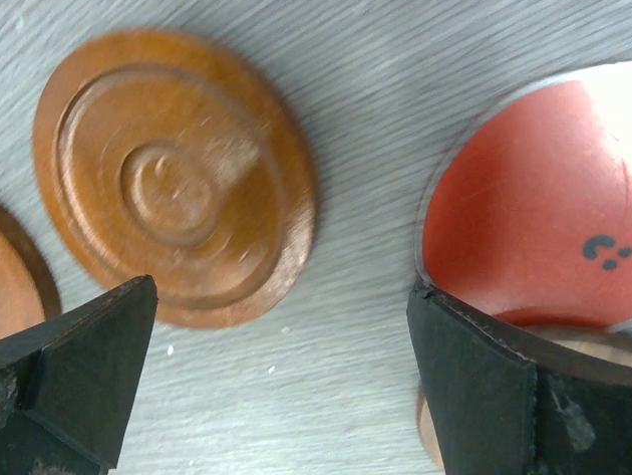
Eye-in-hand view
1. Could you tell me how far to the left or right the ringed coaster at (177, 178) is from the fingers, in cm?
Left: 3.6 centimetres.
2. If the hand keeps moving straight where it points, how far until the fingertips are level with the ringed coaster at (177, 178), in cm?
3.1 centimetres.
